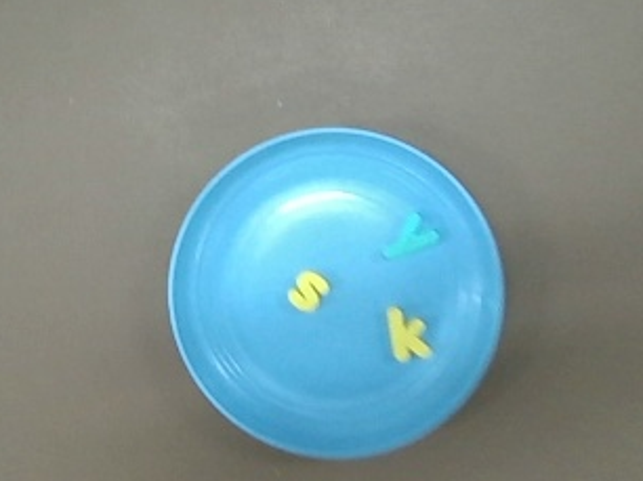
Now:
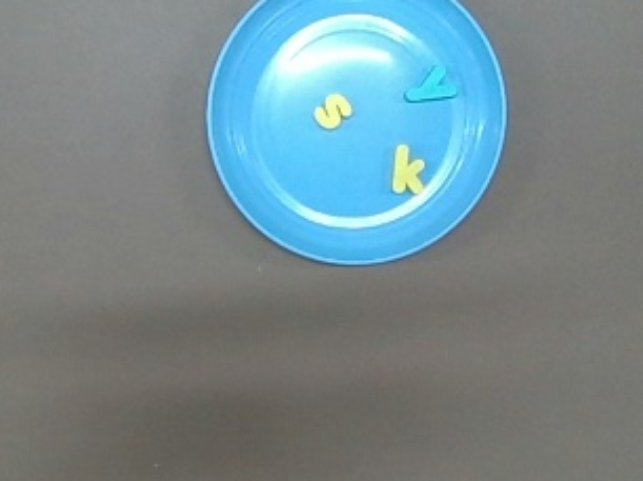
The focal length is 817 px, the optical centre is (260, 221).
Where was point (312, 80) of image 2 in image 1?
[277, 262]
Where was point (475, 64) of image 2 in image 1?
[450, 203]
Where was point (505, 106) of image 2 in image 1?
[499, 234]
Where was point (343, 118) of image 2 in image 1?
[321, 296]
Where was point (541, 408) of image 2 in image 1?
out of view
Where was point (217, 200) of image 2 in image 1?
[212, 408]
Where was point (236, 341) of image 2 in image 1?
out of view
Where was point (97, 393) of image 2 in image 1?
out of view
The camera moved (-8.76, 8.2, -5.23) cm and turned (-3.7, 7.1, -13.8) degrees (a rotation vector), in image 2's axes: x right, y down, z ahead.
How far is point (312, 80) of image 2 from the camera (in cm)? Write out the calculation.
Same point in image 1: (277, 262)
Lens distortion: small
Corrected for the turn = (277, 262) rotated by (3.7, -7.1, 13.8) degrees = (172, 200)
Disparity in x = 172 - 312 = -140 px
Pixels from centre = 172 - 260 = -88 px
Depth = (focal length · move right - pixels from centre · move ahead) / disparity = (817 · (-8.76) - (-88) · (-5.23)) / (-140) = (-7156.92 - 460.24) / (-140) = -7617.16 / (-140) = 54.4 cm
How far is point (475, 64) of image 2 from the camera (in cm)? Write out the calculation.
Same point in image 1: (450, 203)
Lens distortion: small
Corrected for the turn = (450, 203) rotated by (3.7, -7.1, 13.8) degrees = (352, 184)
Disparity in x = 352 - 475 = -123 px
Pixels from centre = 352 - 260 = 92 px
Depth = (focal length · move right - pixels from centre · move ahead) / disparity = (817 · (-8.76) - 92 · (-5.23)) / (-123) = (-7156.92 - (-481.16)) / (-123) = -6675.76 / (-123) = 54.3 cm
